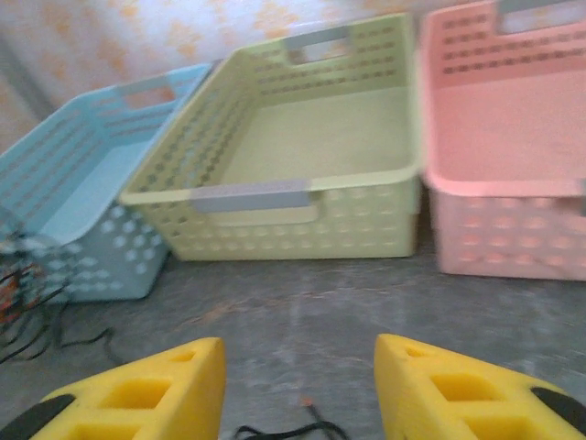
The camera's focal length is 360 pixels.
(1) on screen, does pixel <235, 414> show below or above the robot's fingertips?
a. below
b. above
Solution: a.
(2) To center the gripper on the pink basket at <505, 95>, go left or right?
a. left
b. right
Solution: b.
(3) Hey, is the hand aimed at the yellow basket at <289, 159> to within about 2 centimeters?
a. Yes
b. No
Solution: b.
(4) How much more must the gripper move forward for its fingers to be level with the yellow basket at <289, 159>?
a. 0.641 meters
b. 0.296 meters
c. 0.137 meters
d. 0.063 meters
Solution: b.
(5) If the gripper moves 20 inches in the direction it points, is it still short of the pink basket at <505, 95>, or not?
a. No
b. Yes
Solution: a.
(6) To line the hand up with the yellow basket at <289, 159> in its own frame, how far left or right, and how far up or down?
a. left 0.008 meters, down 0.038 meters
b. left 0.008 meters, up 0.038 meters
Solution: a.
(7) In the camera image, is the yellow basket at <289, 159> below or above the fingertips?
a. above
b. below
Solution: a.
